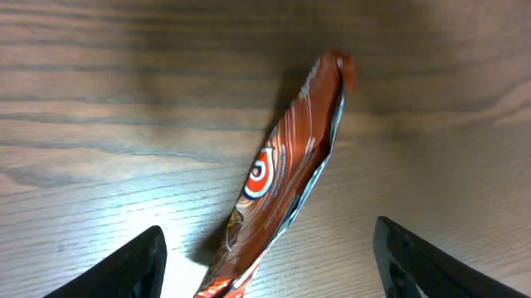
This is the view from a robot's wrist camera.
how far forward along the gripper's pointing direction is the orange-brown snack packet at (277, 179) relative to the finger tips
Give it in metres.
0.07 metres
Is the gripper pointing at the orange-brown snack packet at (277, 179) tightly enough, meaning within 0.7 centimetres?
nope
